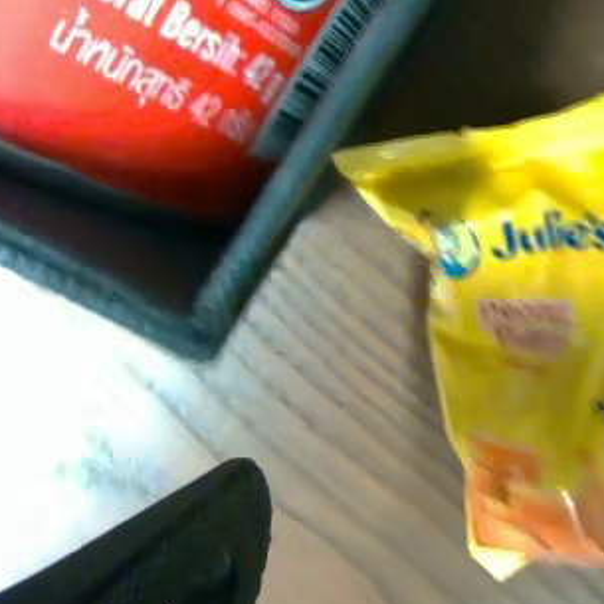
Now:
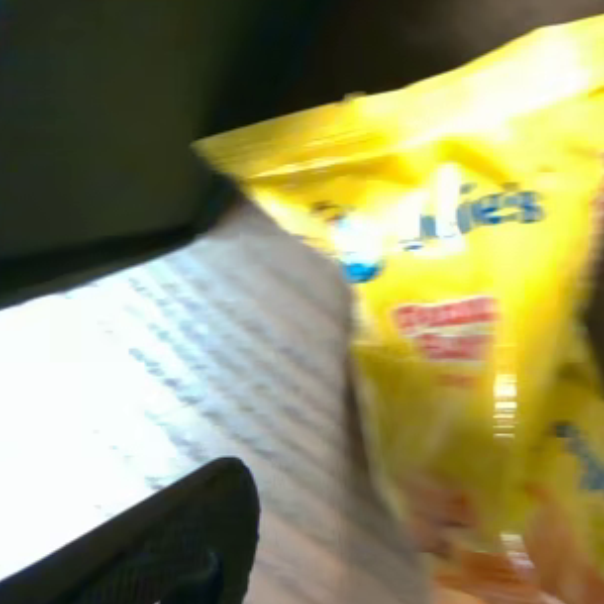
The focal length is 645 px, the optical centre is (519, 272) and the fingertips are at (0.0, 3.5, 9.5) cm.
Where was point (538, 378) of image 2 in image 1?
[595, 370]
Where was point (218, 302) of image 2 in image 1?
[312, 274]
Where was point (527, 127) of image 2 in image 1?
out of view
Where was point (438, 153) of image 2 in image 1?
[530, 182]
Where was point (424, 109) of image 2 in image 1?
[523, 146]
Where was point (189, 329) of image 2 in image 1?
[286, 296]
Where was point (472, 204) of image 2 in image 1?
[555, 227]
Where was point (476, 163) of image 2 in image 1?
[561, 193]
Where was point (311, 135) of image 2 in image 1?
[428, 157]
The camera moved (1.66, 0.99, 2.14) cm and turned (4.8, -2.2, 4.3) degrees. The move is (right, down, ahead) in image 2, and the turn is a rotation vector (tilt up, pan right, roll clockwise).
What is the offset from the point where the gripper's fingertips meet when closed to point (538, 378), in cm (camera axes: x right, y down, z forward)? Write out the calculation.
Same point in image 1: (595, 370)
Lens distortion: small
Without the rotation = (595, 370) rotated by (-4.8, 2.2, -4.3) degrees = (631, 420)
Shift in x = 631 - 538 = 93 px
Pixels from centre = 631 - 519 = 112 px
Depth = (focal length · move right - pixels from centre · move ahead) / shift = (645 · 1.66 - 112 · 2.14) / 93 = (1070.7 - 239.68) / 93 = 831.02 / 93 = 8.9 cm
Right of the camera = (x - centre x) · depth / focal length = (538 - 519) · 8.9 / 645 = 0.3 cm
Down from the camera = (y - centre y) · depth / focal length = (378 - 272) · 8.9 / 645 = 1.5 cm
From the fingertips = (right, down, depth) - fingertips = (0.3, 1.5, 8.9) - (0.0, 3.5, 9.5) = (0.3, -2.0, -0.6) cm
Would closing now pinch that exact spot? no
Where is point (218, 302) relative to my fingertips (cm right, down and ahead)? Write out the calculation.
Same point in image 1: (312, 274)
Lens distortion: small
Without the rotation = (312, 274) rotated by (-4.8, 2.2, -4.3) degrees = (341, 342)
Shift in x = 341 - 218 = 123 px
Pixels from centre = 341 - 519 = -178 px
Depth = (focal length · move right - pixels from centre · move ahead) / shift = (645 · 1.66 - (-178) · 2.14) / 123 = (1070.7 - (-380.92)) / 123 = 1451.62 / 123 = 11.8 cm
Right of the camera = (x - centre x) · depth / focal length = (218 - 519) · 11.8 / 645 = -5.5 cm
Down from the camera = (y - centre y) · depth / focal length = (302 - 272) · 11.8 / 645 = 0.5 cm
From the fingertips = (right, down, depth) - fingertips = (-5.5, 0.5, 11.8) - (0.0, 3.5, 9.5) = (-5.5, -3.0, 2.3) cm
Would closing now pinch that exact spot? no
